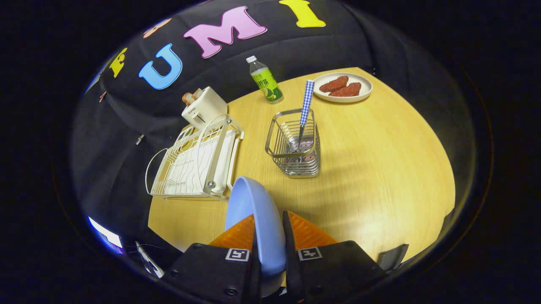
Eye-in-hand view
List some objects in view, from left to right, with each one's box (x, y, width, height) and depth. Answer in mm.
1. white dish rack: [145, 114, 99, 87], 433 mm
2. green tea bottle: [246, 56, 38, 48], 342 mm
3. blue checkered handle utensil: [298, 80, 16, 65], 184 mm
4. white plate: [313, 72, 59, 31], 302 mm
5. brown fried food: [319, 76, 30, 16], 352 mm
6. brown fried food: [329, 82, 32, 15], 311 mm

